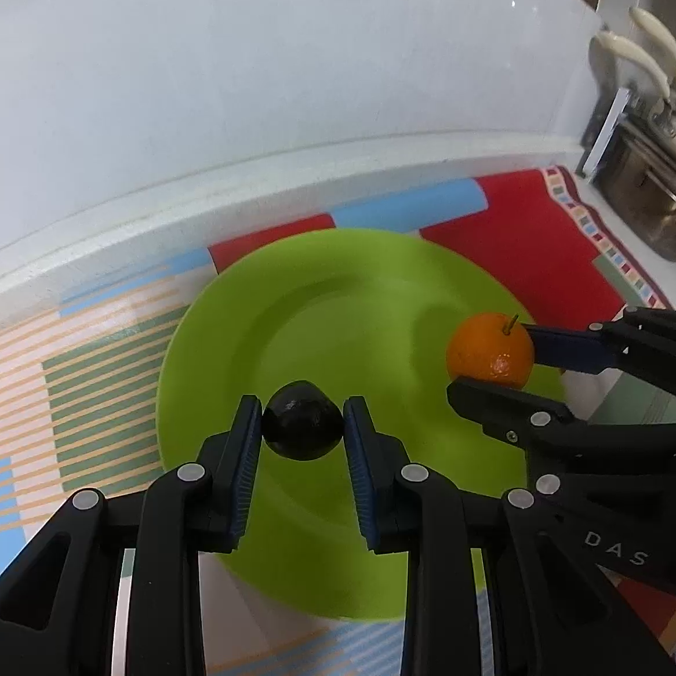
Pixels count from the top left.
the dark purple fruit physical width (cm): 2.6
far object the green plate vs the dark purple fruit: green plate
